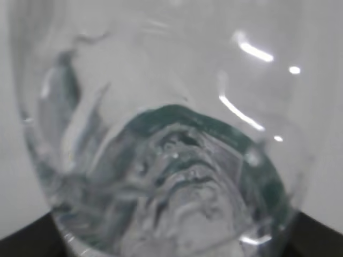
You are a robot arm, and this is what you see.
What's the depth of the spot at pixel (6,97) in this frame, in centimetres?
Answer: That's 27.9 cm.
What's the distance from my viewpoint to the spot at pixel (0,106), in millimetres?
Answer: Estimated at 269 mm.
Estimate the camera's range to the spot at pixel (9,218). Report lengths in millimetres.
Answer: I'd say 229 mm.
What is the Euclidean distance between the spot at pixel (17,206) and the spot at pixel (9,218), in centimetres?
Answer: Straight line: 1.3 cm.
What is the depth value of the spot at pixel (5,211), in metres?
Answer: That's 0.229 m.
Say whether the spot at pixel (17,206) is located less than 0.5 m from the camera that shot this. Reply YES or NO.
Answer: YES
